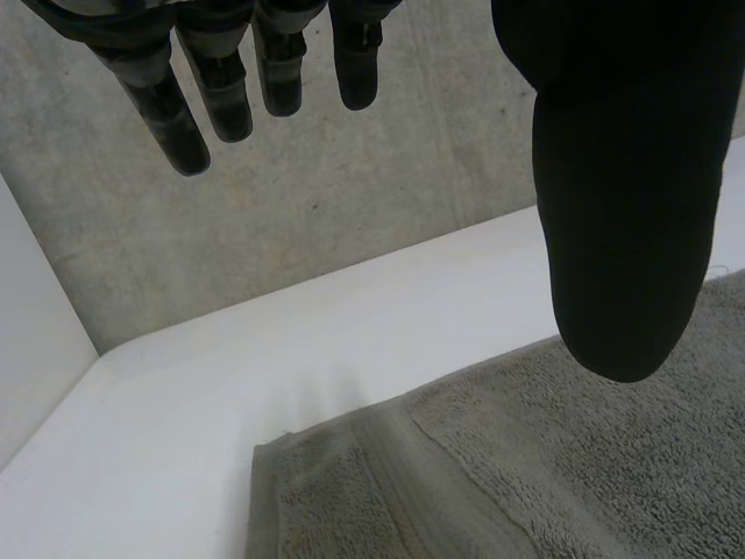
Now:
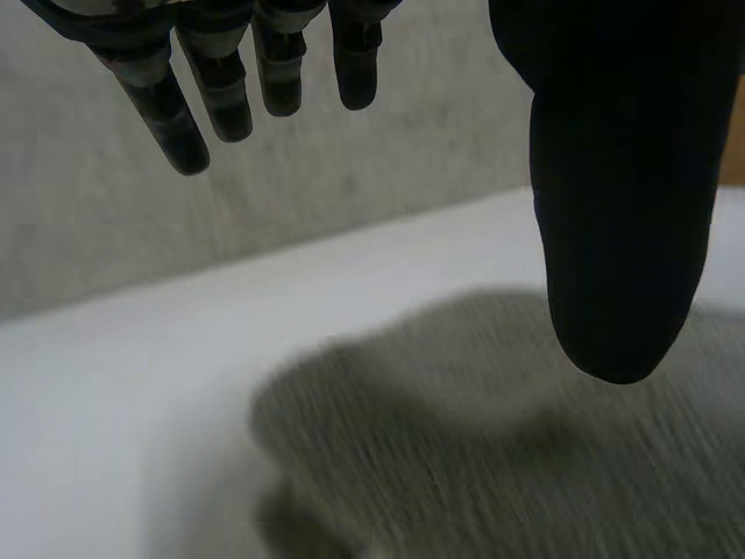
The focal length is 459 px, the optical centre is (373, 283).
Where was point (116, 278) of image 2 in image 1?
[379, 243]
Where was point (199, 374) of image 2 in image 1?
[499, 316]
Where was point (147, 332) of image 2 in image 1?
[428, 285]
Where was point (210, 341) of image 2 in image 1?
[492, 290]
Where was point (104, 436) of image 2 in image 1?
[444, 361]
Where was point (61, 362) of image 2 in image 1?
[369, 309]
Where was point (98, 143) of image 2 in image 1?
[366, 128]
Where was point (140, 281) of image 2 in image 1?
[396, 244]
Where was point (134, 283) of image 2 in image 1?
[391, 247]
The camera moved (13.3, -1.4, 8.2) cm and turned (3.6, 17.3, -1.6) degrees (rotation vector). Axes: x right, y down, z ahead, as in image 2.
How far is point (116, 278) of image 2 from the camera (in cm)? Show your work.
Match in image 1: (379, 243)
Lens distortion: small
Without the rotation = (379, 243) rotated by (-3.6, -17.3, 1.6) degrees = (238, 269)
Disparity in x = 238 - 116 = 122 px
Pixels from centre = 238 - 373 = -135 px
Depth = (focal length · move right - pixels from centre · move ahead) / disparity = (459 · 13.3 - (-135) · 8.2) / 122 = (6104.7 - (-1107)) / 122 = 7211.7 / 122 = 59.1 cm
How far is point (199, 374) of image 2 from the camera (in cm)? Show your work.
Match in image 1: (499, 316)
Lens distortion: small
Without the rotation = (499, 316) rotated by (-3.6, -17.3, 1.6) degrees = (356, 345)
Disparity in x = 356 - 199 = 157 px
Pixels from centre = 356 - 373 = -17 px
Depth = (focal length · move right - pixels from centre · move ahead) / disparity = (459 · 13.3 - (-17) · 8.2) / 157 = (6104.7 - (-139.4)) / 157 = 6244.1 / 157 = 39.8 cm
